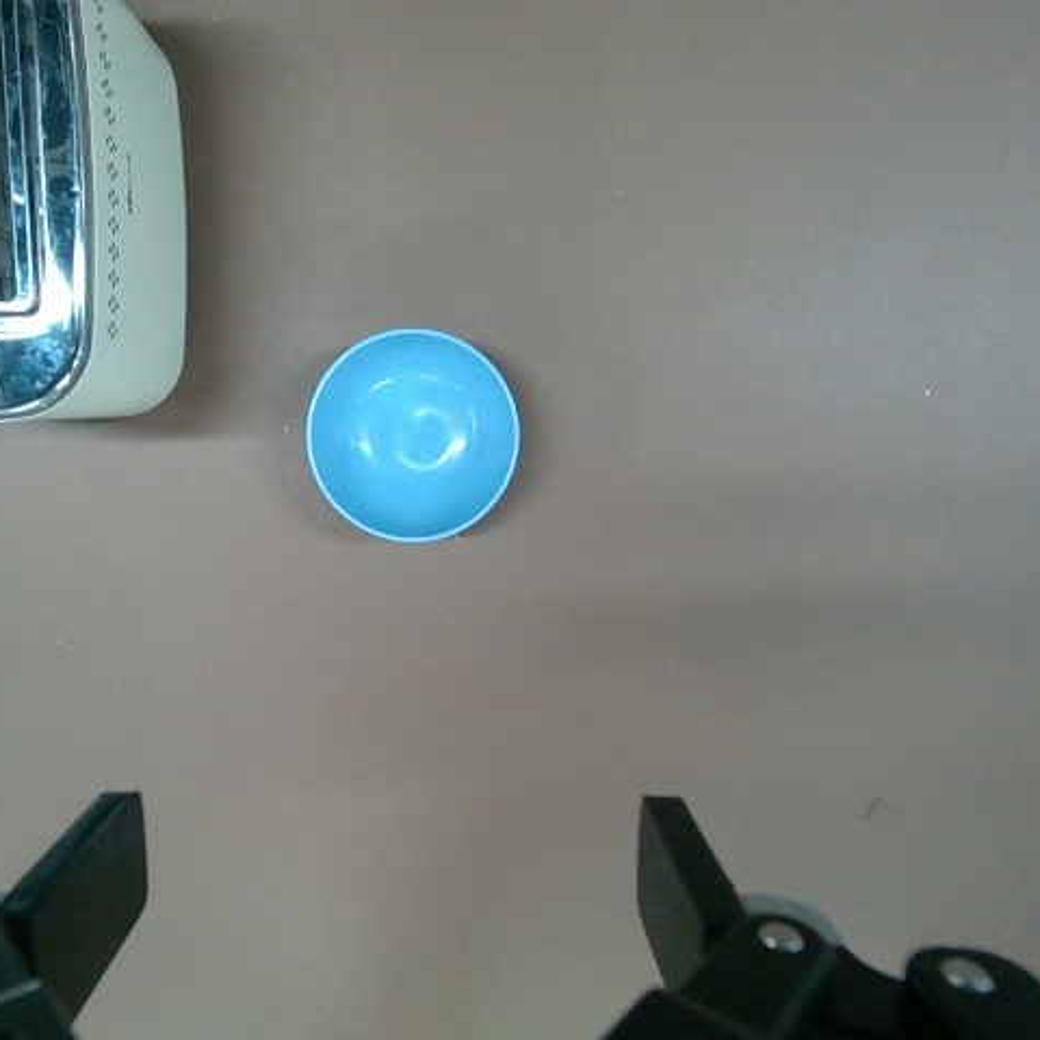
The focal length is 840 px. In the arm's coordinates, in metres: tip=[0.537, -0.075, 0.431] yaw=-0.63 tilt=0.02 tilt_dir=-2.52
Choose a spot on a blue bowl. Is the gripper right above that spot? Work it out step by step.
Blue bowl: pixel (410, 417)
Going straight down, the gripper lands at: (433, 553)
Offset right in the image ≈ -0.013 m
Offset up in the image ≈ 0.097 m
Image right, in the arm's axes = (cos(yaw), sin(yaw)) = (cos(-0.63), sin(-0.63)) = (0.808, -0.589)
Image up, in the arm's axes = (-sin(yaw), cos(yaw)) = (0.589, 0.808)
Move = offset right × image right + offset up × image up = -0.013 × (0.808, -0.589) + 0.097 × (0.589, 0.808) = (0.047, 0.086) m
New position = tip + move = (0.537, -0.075) + (0.047, 0.086) = (0.584, 0.011) m
Length of the move = √(0.047² + 0.086²) = 0.098 m
Lined up (within 0.02 m)? 0.098 ≥ 0.02, so no
